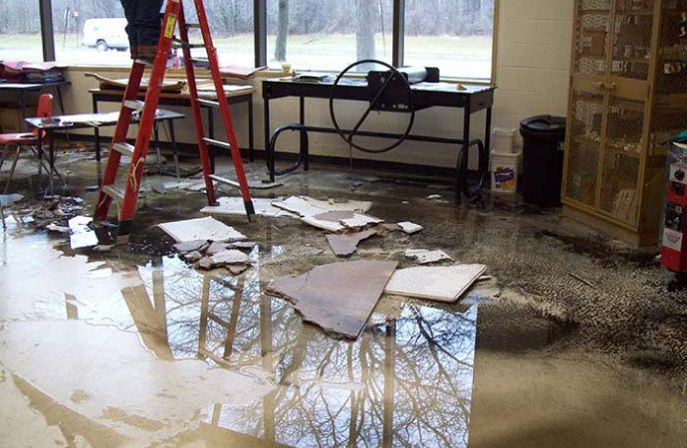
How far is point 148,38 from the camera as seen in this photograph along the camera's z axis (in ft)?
16.0

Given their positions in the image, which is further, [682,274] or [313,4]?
[313,4]

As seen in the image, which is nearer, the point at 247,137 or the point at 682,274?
the point at 682,274

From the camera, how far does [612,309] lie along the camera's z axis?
12.4ft

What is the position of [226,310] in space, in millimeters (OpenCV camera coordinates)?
(-587, 432, 3770)

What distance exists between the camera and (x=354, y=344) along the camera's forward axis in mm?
3369

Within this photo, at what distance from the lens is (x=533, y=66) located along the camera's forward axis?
6223 mm

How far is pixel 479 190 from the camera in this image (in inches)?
235

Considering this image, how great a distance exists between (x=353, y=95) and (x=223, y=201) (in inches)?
53.8

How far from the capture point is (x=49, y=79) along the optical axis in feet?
26.3

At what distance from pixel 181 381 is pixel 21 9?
22.9 ft

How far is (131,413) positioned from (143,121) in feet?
7.91

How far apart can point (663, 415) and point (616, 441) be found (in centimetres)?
29

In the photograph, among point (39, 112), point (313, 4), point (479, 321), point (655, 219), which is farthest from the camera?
point (313, 4)

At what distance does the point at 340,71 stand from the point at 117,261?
348 cm

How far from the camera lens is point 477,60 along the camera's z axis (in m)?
6.61

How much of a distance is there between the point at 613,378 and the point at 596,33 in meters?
2.86

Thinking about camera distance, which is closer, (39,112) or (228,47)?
(39,112)

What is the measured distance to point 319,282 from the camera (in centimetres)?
407

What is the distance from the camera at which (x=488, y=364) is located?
3.19 meters

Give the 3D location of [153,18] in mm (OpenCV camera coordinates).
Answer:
(-1226, -1329, 4855)

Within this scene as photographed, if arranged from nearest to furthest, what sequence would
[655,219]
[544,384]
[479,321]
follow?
[544,384], [479,321], [655,219]

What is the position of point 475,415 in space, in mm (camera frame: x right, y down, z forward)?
(488, 710, 2781)
